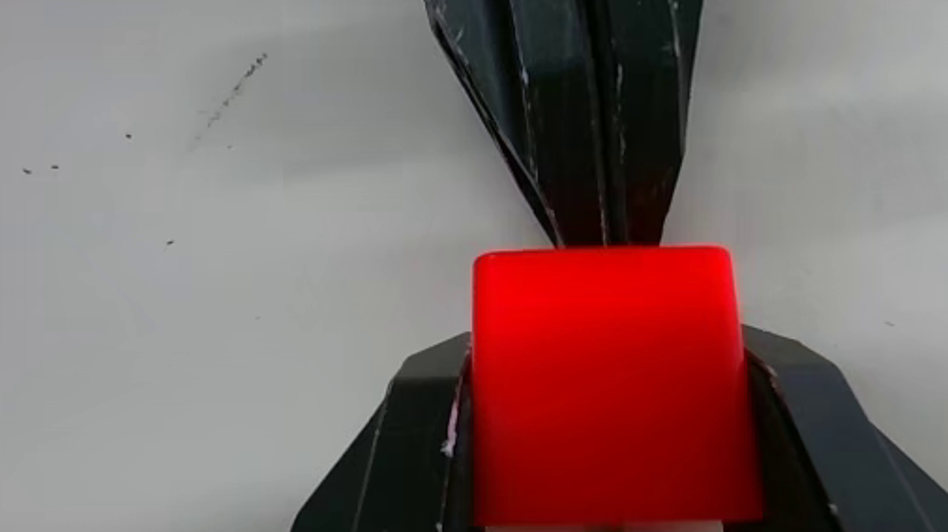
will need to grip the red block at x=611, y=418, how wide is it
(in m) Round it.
0.03
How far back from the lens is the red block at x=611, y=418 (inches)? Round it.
3
